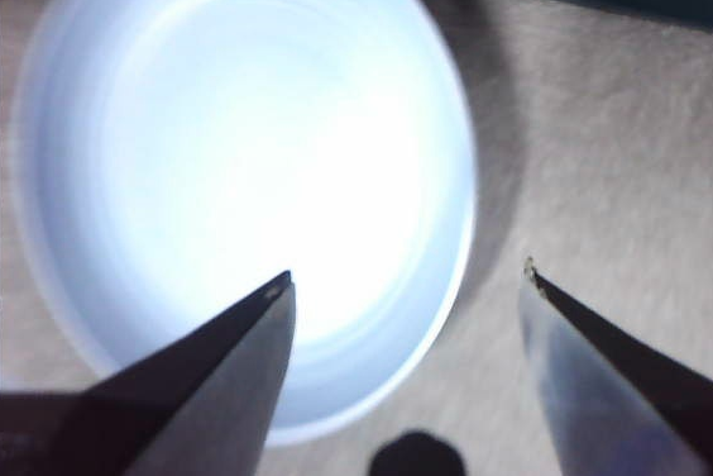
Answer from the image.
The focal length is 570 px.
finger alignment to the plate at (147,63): left 115 mm, up 27 mm
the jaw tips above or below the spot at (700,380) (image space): above
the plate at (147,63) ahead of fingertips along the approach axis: 148 mm
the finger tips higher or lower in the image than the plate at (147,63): lower
